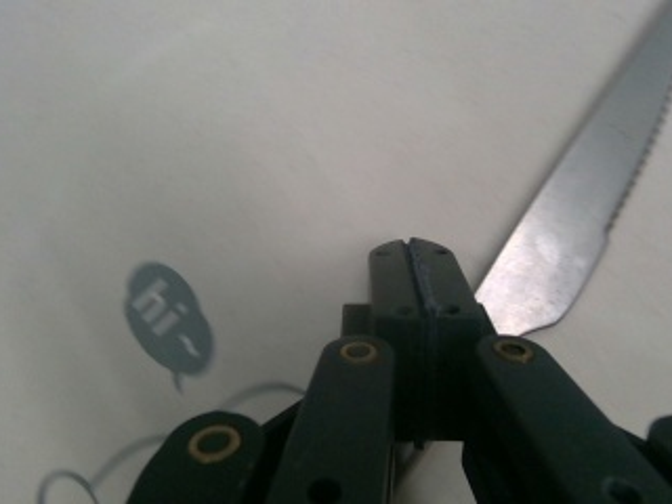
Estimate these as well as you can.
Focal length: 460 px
depth offset the surface at (x=30, y=173) relative to the knife at (x=595, y=200) (cm) = 2.3
camera depth of the surface at (x=303, y=89) (cm) = 12.3
the surface at (x=647, y=131) camera depth (cm) = 10.9
distance camera to the surface at (x=295, y=393) (cm) = 11.0
